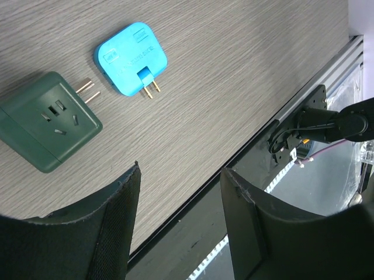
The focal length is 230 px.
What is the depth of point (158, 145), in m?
0.29
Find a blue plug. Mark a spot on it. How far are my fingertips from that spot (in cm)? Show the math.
Where the fingertips would meet: at (182, 169), depth ≈ 14.9 cm
Blue plug: at (130, 58), depth ≈ 22.6 cm
Forward = object depth − fingertip depth = 22.6 − 14.9 = 7.7 cm
Right of the fingertips ≈ -5.3 cm
Down from the fingertips ≈ -10.0 cm
Total distance = √(forward² + right² + down²) = √(7.7² + (-5.3)² + (-10.0)²) = 13.7 cm
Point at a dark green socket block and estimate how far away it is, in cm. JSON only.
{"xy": [48, 119], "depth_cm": 16.1}
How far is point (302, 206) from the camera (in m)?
0.58
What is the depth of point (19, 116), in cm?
15.1
